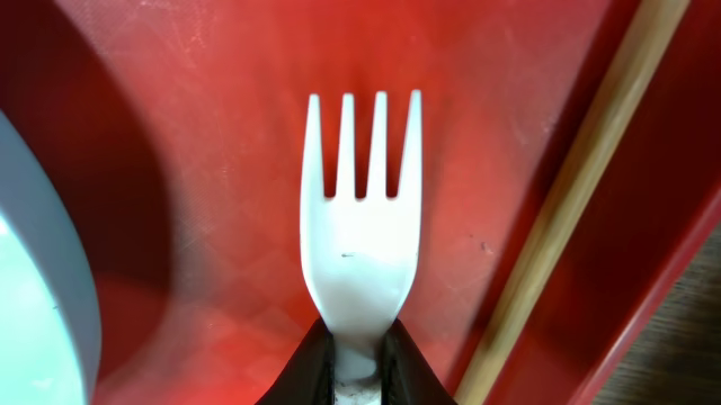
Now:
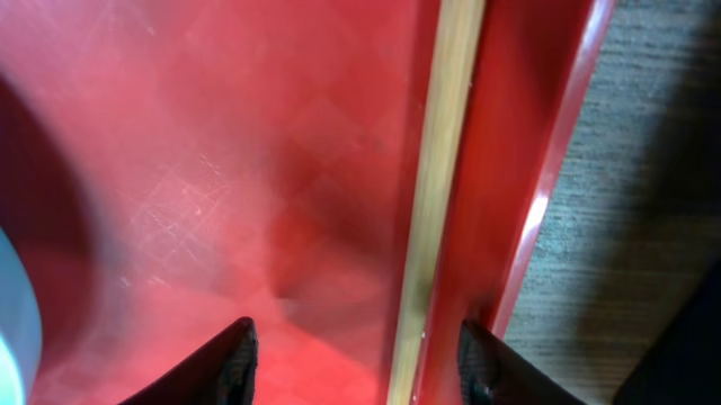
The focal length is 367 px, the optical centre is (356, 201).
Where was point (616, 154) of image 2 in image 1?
[696, 274]
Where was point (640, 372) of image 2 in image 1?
out of view
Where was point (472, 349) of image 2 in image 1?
on the gripper
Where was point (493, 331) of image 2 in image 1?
on the gripper
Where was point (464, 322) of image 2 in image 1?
on the gripper
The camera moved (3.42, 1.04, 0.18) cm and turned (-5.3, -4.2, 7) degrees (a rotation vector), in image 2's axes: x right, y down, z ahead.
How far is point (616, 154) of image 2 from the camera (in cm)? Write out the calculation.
In image 1: (696, 274)
Lens distortion: small
Without the rotation = (696, 274) rotated by (5.3, 4.2, -7) degrees = (751, 197)
Disparity in x = 751 - 616 = 135 px
Pixels from centre = 751 - 356 = 395 px
Depth = (focal length × move right - pixels from centre × move ahead) / disparity = (367 × 3.42 - 395 × 0.18) / 135 = (1255.14 - 71.1) / 135 = 1184.04 / 135 = 8.8 cm
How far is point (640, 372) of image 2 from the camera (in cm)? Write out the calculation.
In image 1: out of view, so can't triangulate
Depth ≈ 13.0 cm
